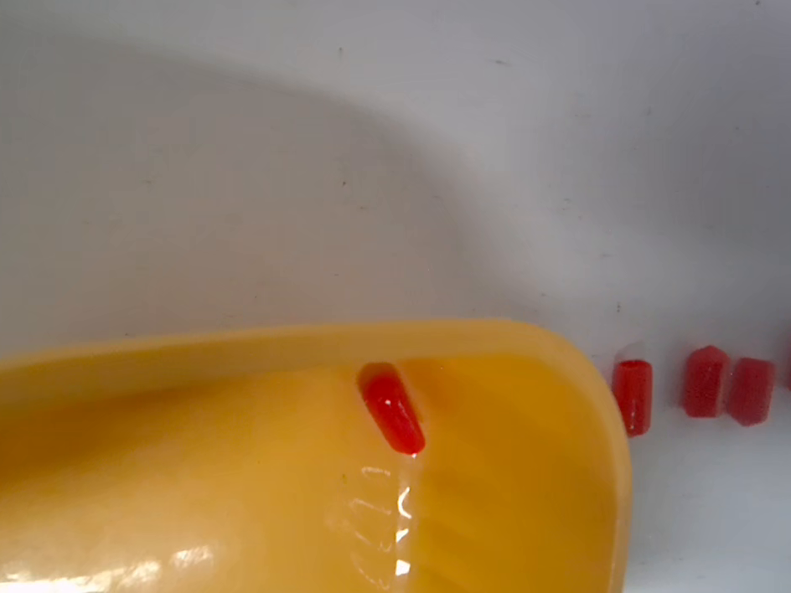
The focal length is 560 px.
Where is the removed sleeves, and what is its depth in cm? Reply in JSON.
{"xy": [750, 389], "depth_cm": 20.7}
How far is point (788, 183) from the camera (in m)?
0.201
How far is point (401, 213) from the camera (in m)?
0.160
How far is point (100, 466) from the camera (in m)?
0.144
